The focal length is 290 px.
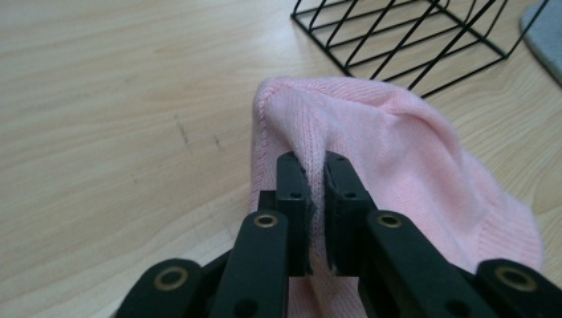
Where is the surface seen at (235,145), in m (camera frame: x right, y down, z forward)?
(-0.036, -0.011, 0.223)

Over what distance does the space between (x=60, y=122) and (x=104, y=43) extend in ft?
0.308

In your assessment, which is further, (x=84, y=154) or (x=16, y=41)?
(x=16, y=41)

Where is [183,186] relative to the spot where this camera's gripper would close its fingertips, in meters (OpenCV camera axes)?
(-0.078, 0.011, 0.087)

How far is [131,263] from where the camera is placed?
0.565 ft

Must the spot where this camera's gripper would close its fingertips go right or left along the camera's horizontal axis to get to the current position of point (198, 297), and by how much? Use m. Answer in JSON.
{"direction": "left", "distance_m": 0.026}

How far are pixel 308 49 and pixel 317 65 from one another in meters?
0.023

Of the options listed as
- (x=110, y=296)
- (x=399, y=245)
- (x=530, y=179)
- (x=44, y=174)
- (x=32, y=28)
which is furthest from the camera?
(x=32, y=28)

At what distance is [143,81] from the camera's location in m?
0.245

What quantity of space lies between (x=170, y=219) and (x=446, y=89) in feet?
0.908

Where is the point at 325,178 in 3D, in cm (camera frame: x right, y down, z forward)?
(1.4, 0.6, 9.1)

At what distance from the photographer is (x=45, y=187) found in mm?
189

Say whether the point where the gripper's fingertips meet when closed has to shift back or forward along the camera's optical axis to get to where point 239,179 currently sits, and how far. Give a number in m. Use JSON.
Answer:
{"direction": "forward", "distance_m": 0.095}

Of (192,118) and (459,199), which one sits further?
(192,118)

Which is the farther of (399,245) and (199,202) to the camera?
(199,202)

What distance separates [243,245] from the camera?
63 mm

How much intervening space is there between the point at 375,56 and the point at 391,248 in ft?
0.904

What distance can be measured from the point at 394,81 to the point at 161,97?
0.710 ft

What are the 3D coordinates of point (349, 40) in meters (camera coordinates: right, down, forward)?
(0.072, -0.126, 0.304)

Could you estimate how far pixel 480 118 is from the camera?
10.55 inches

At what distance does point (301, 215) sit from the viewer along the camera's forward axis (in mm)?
78

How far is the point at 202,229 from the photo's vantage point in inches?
7.36

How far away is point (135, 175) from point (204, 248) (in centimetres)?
7.3

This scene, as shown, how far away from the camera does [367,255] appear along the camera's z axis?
73 mm

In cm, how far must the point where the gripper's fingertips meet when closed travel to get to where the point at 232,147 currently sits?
11.9

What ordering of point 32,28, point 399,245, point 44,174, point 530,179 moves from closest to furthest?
point 399,245, point 44,174, point 530,179, point 32,28

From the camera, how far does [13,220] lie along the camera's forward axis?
0.580 ft
